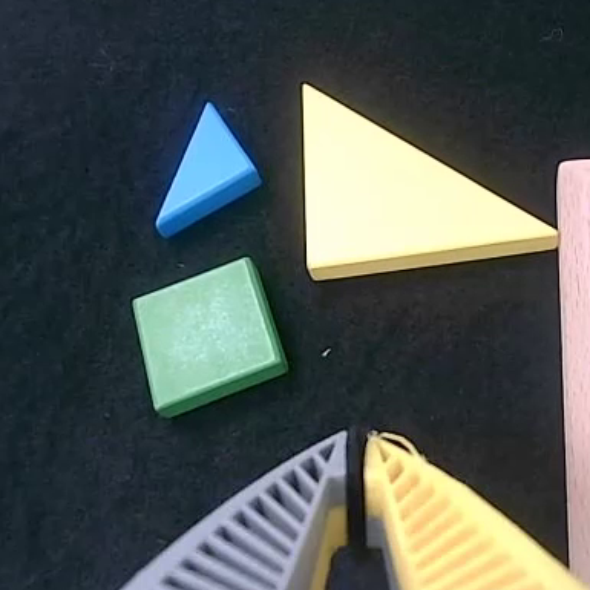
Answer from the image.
point-to-point distance the green square at pixel column 209, row 337–the small blue triangle at pixel column 215, row 173: 5.4 centimetres
the green square at pixel column 209, row 337 est. width: 3.5 centimetres
